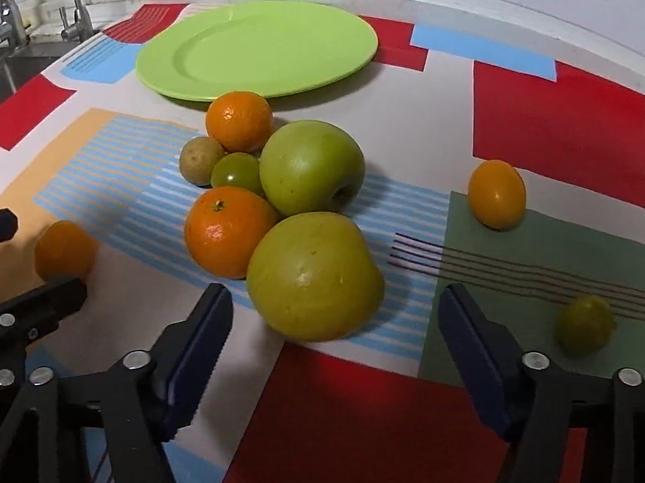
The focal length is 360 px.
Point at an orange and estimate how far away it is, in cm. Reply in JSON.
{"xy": [225, 224], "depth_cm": 13.8}
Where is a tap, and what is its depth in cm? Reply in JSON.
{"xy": [79, 30], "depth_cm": 37.7}
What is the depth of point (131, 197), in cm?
18.5
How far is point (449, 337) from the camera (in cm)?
9.8
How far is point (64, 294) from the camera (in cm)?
11.6
